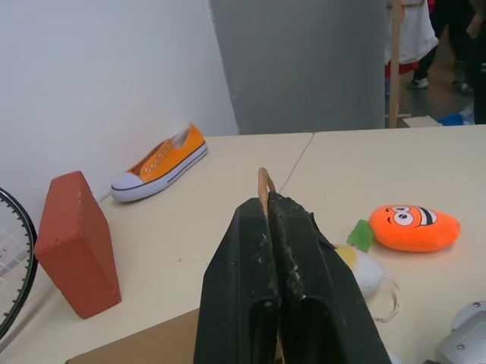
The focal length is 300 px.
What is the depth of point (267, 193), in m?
0.095
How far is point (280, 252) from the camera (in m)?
0.066
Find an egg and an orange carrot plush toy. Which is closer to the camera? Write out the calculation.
Egg: pixel (368, 272), depth ~ 28.7 cm
Orange carrot plush toy: pixel (405, 227), depth ~ 32.4 cm
Comparison: 28.7 < 32.4
Closer to the camera: egg
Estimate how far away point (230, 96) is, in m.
1.067
